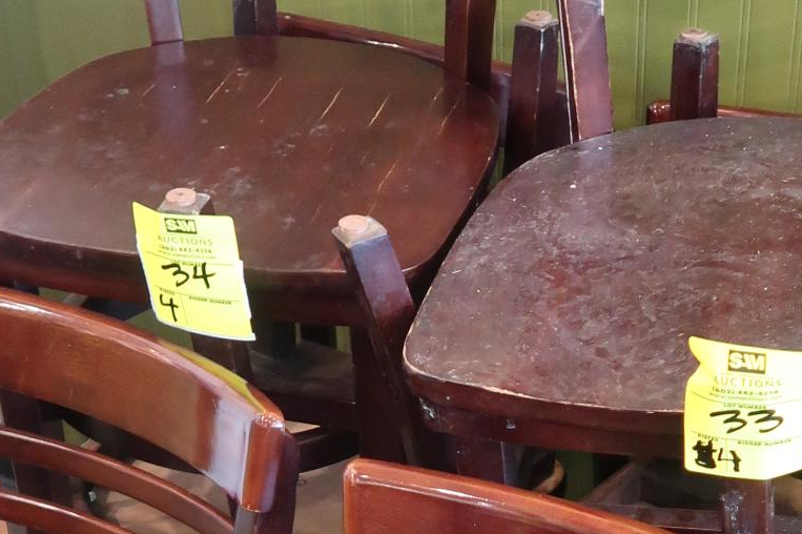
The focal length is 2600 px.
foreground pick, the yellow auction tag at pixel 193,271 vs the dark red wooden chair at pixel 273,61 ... yellow auction tag
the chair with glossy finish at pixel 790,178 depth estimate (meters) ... 1.80
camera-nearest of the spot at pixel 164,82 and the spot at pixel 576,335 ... spot at pixel 576,335
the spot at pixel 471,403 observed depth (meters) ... 1.61
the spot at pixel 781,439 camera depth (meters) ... 1.54
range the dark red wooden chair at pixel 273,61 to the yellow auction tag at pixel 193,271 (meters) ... 0.40
